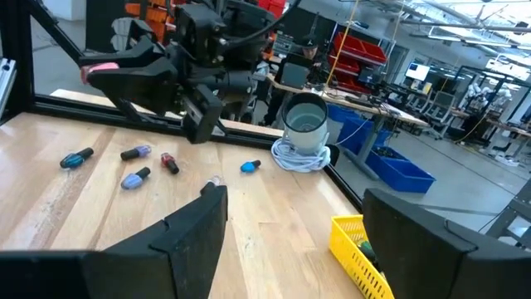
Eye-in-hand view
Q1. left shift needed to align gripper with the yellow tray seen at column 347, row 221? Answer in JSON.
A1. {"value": false}

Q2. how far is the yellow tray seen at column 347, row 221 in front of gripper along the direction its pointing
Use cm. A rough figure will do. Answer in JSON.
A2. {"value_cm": 30}

